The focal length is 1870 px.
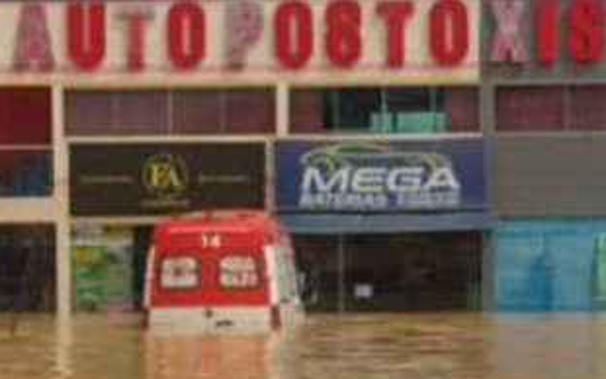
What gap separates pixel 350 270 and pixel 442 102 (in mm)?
4448

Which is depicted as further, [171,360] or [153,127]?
[153,127]

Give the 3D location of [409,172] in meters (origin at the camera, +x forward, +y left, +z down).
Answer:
(43.06, -2.43, -0.38)

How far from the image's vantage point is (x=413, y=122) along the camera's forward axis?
143ft

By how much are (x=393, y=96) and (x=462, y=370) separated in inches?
870

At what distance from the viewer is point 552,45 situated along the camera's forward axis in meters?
43.6

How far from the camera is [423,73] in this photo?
43465mm

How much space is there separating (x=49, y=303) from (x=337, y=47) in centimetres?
882

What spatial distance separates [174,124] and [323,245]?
174 inches

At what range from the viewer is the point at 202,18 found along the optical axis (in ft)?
142

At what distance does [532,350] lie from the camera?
84.7 ft

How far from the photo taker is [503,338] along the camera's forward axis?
96.1ft

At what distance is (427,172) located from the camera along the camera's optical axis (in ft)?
141

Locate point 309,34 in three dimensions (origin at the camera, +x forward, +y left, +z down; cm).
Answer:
(4323, -15, -357)

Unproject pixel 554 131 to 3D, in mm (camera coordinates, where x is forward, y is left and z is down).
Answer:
(43739, -5803, -1331)

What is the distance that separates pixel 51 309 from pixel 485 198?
10215 mm

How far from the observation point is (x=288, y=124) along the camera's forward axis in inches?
1701

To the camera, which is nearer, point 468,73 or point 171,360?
point 171,360

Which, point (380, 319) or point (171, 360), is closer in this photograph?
point (171, 360)

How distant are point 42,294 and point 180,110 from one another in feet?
17.4

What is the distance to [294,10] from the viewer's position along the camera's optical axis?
43257 millimetres
